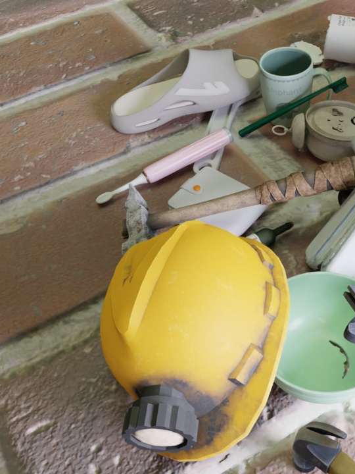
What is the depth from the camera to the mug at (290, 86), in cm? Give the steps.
Edge pixels: (259, 82), (332, 82)
True span across the view ≈ 11.3 cm
Span in the image = 332 - 259 = 73 px
Focal length ≈ 600 px
Distance from the camera = focal length × true span / span in the image = 600 × 11.3 / 73 = 92.9 cm
